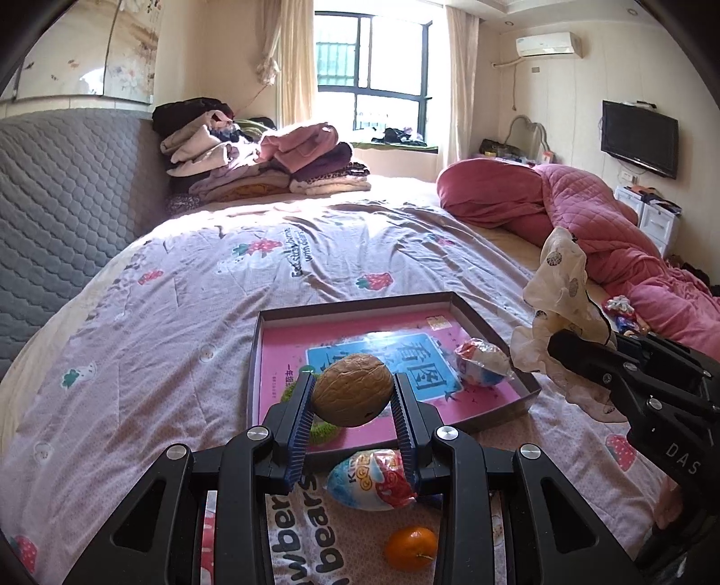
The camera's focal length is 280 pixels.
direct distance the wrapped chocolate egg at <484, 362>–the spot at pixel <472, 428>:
0.071 m
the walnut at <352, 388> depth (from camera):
0.100 m
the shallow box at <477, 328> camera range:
0.372 m
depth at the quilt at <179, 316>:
0.391 m
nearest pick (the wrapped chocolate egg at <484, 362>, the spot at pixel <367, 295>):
the wrapped chocolate egg at <484, 362>
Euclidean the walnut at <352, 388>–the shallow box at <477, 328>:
0.324 m
